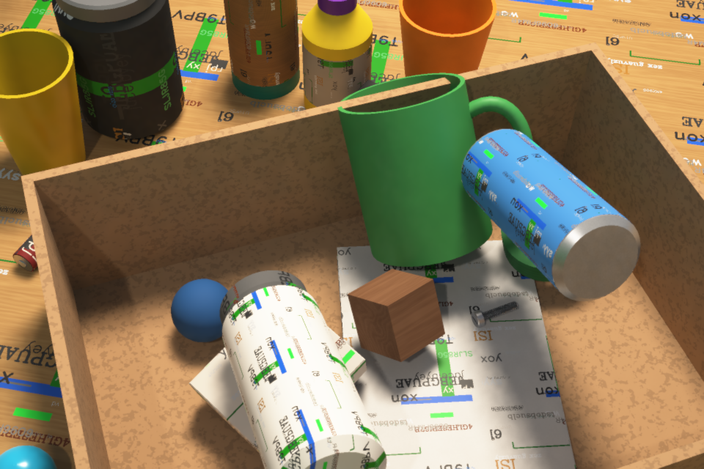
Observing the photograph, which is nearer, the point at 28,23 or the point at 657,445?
the point at 657,445

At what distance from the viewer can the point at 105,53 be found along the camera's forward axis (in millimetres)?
714

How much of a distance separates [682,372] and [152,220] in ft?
1.225

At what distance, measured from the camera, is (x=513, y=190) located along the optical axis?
0.568 meters

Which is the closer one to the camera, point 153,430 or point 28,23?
point 153,430

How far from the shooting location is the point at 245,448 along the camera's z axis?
0.621 meters

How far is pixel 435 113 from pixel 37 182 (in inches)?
9.88

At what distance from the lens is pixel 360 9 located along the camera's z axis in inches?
29.55

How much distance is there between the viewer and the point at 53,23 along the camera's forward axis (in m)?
0.881

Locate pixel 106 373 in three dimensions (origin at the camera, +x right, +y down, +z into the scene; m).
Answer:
(-0.164, 0.093, 0.654)

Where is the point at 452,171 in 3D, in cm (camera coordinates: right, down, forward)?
(6.5, -4.0, 62.9)

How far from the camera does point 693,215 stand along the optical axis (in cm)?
61.8

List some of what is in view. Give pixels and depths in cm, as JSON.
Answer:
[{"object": "mug", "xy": [420, 172], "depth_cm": 62.2}, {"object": "jar", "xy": [294, 378], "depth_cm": 50.9}]

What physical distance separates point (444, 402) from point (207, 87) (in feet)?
1.174

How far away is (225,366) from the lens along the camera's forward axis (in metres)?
0.611

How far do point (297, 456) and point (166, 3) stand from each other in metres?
0.393

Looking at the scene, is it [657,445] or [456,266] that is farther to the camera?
[456,266]

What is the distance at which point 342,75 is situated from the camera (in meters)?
0.765
